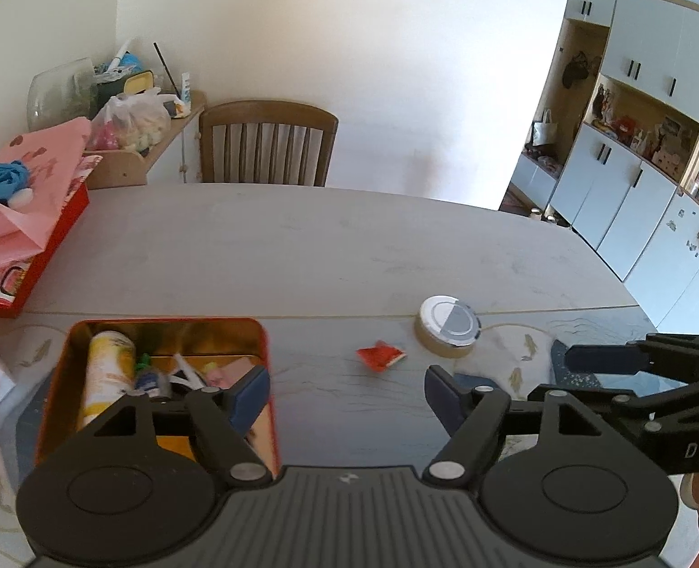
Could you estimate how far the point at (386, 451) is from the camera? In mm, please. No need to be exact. 267 millimeters
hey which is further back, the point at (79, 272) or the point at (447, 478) the point at (79, 272)
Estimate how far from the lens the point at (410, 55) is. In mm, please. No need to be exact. 975 millimeters
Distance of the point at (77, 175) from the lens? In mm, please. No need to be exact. 322 millimeters
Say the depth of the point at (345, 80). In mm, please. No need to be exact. 1012 millimeters
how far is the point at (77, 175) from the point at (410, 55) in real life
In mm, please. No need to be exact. 1084 millimeters
